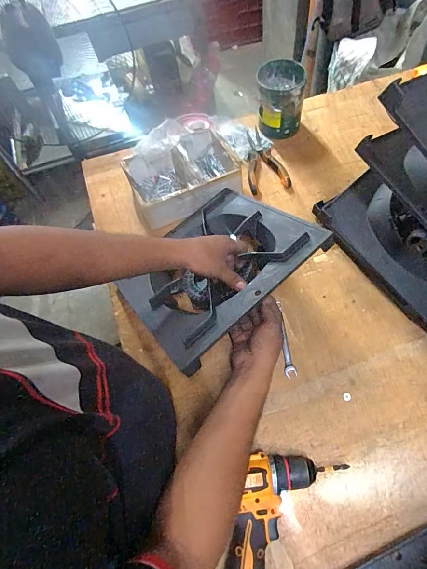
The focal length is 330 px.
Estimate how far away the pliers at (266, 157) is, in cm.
78.5
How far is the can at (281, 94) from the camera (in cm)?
80.1
